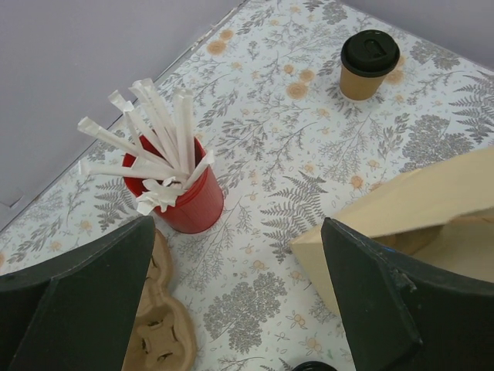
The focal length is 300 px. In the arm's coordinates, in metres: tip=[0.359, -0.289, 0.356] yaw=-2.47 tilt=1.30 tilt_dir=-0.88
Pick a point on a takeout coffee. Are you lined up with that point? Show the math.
Takeout coffee: at (371, 52)
Spot straight below the gripper: (257, 292)
Gap right in the picture ~ 0.187 m
Gap up in the picture ~ 0.339 m
Picture right, in the arm's axes = (cos(yaw), sin(yaw)) = (cos(-2.47), sin(-2.47)) = (-0.783, -0.622)
Picture up, in the arm's axes = (-sin(yaw), cos(yaw)) = (0.622, -0.783)
Move = gap right * picture right + gap up * picture up = 0.187 * (-0.783, -0.622) + 0.339 * (0.622, -0.783) = (0.064, -0.382) m
Target = tip + move = (0.359, -0.289) + (0.064, -0.382) = (0.423, -0.671) m
Distance to move = sqrt(0.064**2 + (-0.382)**2) = 0.387 m
Lined up (within 0.02 m)? 0.387 >= 0.02, so no
